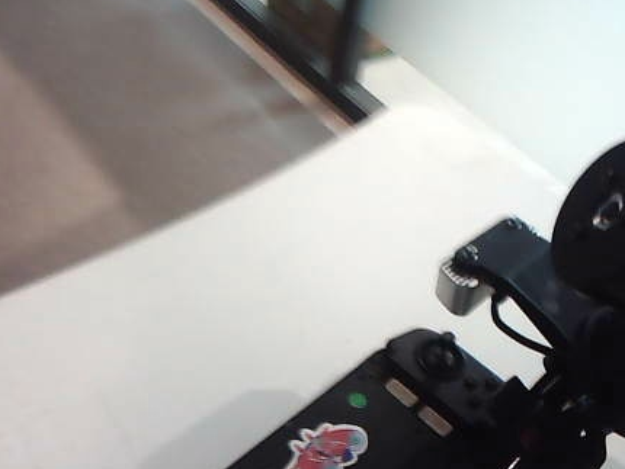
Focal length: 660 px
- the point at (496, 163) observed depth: 63.6 centimetres
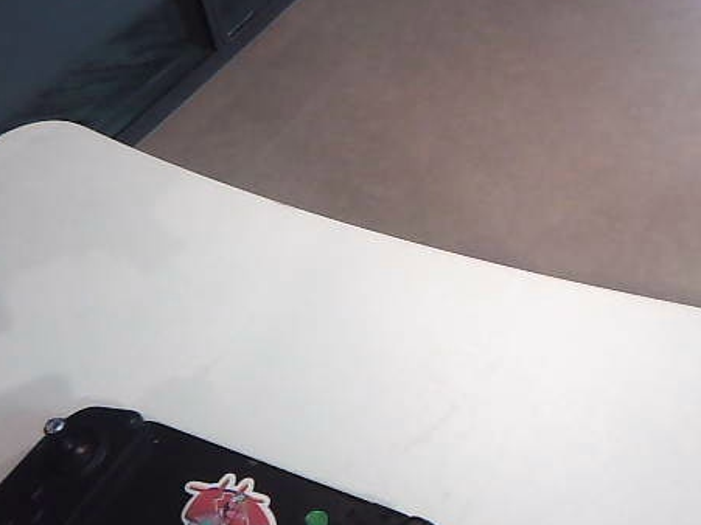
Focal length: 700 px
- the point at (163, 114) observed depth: 198.0 centimetres
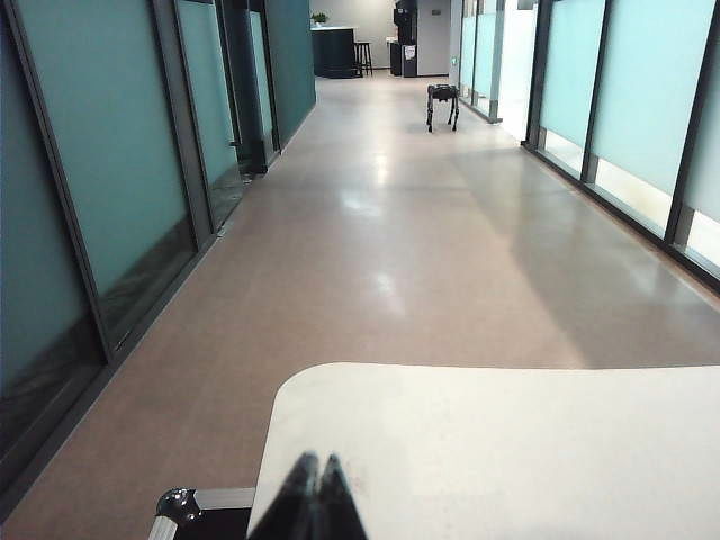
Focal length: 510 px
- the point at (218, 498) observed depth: 53.2 centimetres
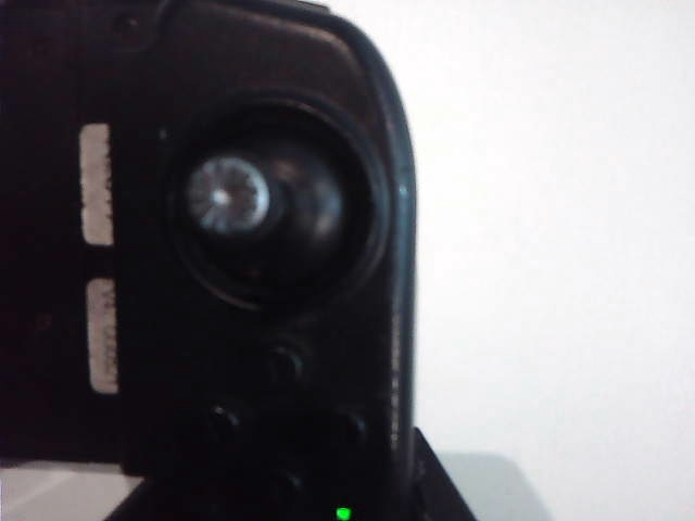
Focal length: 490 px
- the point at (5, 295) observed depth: 9.1 centimetres
